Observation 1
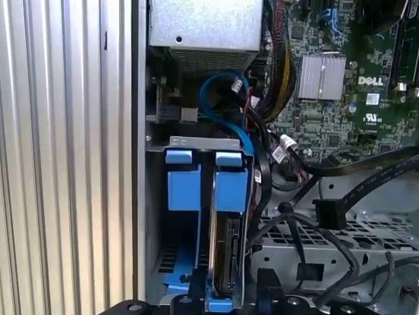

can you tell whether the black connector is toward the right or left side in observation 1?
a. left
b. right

b. right

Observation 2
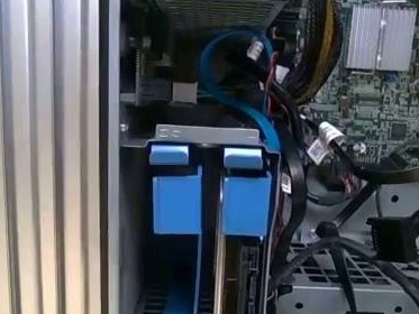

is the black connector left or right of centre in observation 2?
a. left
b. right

b. right

